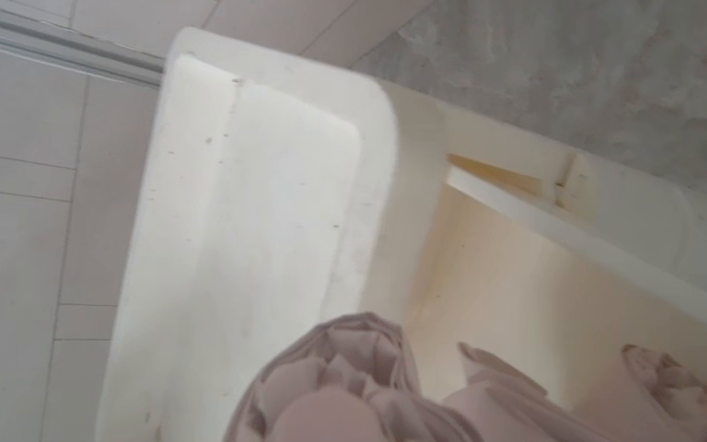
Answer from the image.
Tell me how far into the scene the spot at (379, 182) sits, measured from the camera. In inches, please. 5.7 inches
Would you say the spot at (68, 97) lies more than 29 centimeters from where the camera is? yes
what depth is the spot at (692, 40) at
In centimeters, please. 31.0 centimeters
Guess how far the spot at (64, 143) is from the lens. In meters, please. 0.575 meters
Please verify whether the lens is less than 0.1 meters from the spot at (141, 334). no
